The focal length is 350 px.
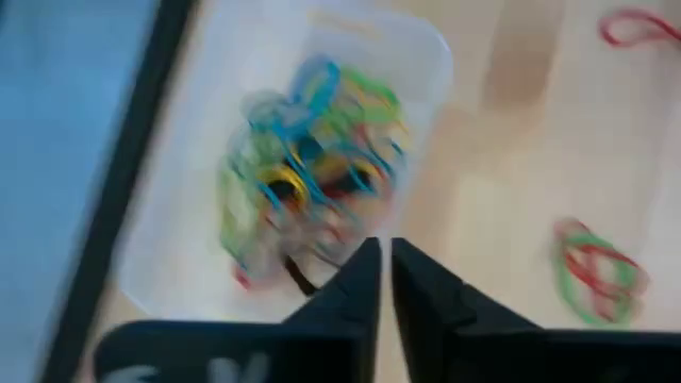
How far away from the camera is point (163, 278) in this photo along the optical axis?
262 mm

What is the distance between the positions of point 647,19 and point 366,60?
0.22 m

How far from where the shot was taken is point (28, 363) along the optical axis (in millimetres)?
257

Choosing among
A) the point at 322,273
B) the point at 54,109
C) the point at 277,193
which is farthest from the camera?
the point at 54,109

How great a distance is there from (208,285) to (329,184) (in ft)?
0.40

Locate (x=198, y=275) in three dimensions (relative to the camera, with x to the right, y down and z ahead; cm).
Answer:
(-11.0, 6.0, 26.1)

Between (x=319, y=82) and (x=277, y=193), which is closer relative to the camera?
(x=277, y=193)

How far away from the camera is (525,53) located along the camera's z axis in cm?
26.5

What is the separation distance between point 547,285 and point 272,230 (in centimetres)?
20.1

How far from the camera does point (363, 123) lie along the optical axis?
25.8cm

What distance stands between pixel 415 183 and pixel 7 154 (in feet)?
1.07

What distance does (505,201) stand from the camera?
25.5 centimetres

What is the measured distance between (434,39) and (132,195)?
267mm

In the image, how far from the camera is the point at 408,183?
0.26 m

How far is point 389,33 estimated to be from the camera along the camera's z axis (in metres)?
0.27

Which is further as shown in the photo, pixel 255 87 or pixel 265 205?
pixel 255 87

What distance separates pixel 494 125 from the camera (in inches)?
10.26

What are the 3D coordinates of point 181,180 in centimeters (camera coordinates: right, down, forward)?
(-12.7, -1.2, 26.9)

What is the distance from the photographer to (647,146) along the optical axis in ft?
0.83

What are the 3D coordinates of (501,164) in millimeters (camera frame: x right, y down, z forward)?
(118, -23, 257)

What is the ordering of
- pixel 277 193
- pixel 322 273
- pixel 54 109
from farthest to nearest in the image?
1. pixel 54 109
2. pixel 322 273
3. pixel 277 193

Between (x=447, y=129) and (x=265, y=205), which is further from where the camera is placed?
(x=447, y=129)

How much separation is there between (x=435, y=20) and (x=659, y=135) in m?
0.19
